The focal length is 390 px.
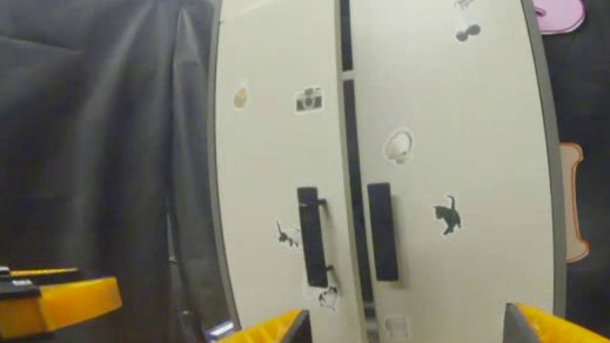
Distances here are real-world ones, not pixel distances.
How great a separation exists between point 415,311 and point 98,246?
692 millimetres

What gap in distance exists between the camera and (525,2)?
0.41 m

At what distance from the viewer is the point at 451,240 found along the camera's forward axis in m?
0.46

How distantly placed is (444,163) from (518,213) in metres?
0.12

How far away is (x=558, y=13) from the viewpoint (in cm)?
65.9

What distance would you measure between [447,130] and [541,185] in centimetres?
14.9

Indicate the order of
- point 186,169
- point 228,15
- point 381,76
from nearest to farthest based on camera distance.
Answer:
point 381,76, point 228,15, point 186,169

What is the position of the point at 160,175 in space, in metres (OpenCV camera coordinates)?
(-0.384, 0.015, 0.941)

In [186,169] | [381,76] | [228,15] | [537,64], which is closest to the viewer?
[537,64]

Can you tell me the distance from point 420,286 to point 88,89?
87.2cm

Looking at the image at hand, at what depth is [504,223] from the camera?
0.43 m

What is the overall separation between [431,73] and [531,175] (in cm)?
20.5

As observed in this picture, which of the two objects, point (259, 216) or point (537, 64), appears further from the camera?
point (259, 216)

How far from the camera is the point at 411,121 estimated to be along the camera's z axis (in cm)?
47.8

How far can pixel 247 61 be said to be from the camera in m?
0.58

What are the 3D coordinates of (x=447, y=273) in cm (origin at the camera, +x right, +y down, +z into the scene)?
(18.3, 15.7, 46.0)

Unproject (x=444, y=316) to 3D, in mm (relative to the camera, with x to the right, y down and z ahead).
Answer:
(182, 233, 462)

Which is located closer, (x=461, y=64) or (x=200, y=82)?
(x=461, y=64)

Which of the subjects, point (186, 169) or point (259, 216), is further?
point (186, 169)

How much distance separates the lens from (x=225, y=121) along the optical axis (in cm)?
59.5

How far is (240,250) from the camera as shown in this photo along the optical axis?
1.894 ft

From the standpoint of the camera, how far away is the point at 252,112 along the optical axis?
561mm

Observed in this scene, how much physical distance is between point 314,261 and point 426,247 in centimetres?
14.9
